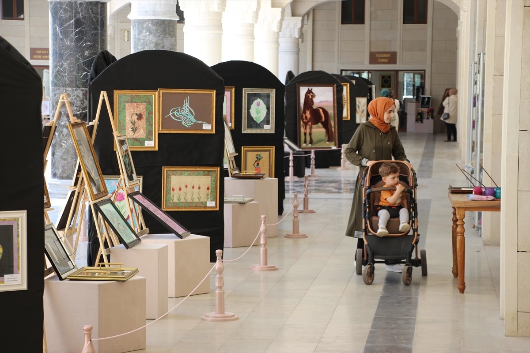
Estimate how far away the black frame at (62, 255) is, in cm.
785.5
